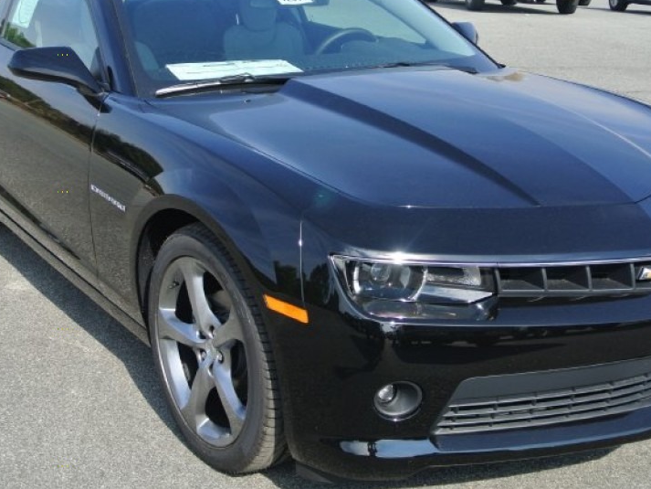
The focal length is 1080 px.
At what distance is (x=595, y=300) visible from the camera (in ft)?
9.39

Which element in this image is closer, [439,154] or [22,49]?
[439,154]

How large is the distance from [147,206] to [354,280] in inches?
38.7

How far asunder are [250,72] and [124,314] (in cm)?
103

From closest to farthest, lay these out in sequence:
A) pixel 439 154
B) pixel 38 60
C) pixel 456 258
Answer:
pixel 456 258 → pixel 439 154 → pixel 38 60

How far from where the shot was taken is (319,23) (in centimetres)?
453

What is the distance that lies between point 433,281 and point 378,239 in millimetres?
182

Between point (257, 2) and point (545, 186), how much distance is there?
1.80 metres

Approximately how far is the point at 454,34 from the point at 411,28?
255mm

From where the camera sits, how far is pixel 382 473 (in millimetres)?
2927

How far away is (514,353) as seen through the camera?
281 cm

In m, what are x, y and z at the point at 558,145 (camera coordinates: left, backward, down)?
(-0.74, -3.44, -0.32)

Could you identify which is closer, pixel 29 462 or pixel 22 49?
pixel 29 462

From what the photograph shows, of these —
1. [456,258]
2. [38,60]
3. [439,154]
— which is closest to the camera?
[456,258]

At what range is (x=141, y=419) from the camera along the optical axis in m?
3.76

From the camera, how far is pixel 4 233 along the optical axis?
236 inches

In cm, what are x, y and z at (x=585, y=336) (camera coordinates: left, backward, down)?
(-68, -283, 24)

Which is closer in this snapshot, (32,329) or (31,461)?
(31,461)

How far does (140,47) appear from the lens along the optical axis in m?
4.10

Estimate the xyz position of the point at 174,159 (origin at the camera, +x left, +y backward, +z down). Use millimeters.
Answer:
(479, -3446, -270)

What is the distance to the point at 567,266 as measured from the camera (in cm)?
285

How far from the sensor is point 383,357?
9.15 feet

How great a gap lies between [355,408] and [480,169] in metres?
0.83
